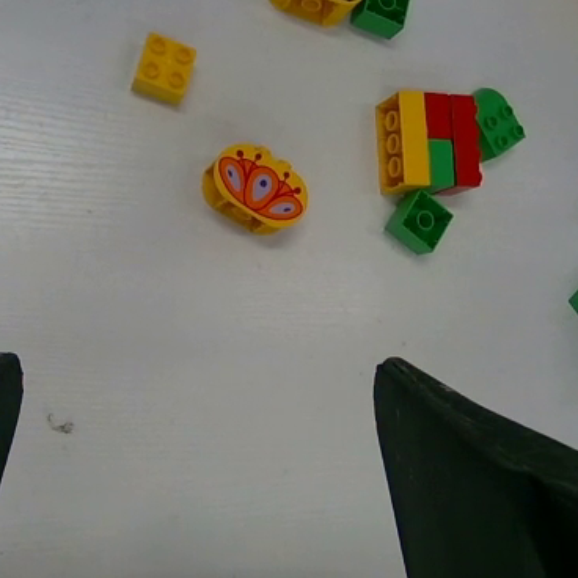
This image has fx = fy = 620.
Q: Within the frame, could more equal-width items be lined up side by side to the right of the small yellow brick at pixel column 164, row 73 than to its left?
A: yes
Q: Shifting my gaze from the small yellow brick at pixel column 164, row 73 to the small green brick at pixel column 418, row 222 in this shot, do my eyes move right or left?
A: right
